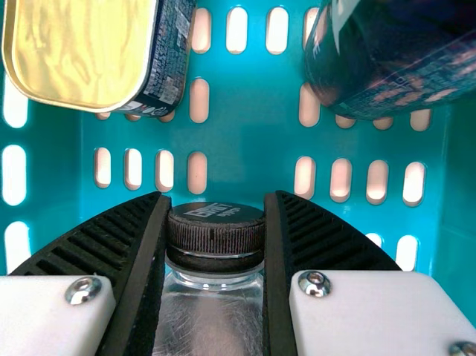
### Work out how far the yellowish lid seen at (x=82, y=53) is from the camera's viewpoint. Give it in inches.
4 in.

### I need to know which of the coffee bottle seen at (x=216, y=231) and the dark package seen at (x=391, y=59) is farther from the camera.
The coffee bottle.

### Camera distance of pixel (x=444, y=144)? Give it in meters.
0.14 m.

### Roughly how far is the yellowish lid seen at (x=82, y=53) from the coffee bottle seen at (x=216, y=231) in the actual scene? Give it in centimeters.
8 cm.

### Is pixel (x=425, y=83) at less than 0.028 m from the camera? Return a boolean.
False

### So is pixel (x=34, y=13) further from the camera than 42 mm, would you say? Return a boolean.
True

